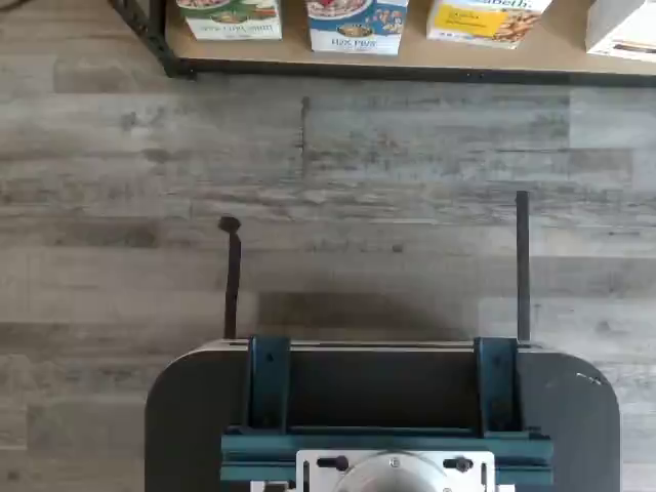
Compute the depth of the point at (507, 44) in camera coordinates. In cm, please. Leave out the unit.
88.8

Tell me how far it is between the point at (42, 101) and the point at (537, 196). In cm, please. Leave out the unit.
80.6

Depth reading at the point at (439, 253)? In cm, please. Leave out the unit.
98.2

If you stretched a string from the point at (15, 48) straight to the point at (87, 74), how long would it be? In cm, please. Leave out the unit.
12.7

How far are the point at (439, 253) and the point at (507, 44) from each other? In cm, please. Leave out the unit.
32.2

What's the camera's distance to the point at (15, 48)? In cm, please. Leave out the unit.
100.6

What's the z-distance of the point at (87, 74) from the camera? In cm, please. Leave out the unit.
100.2

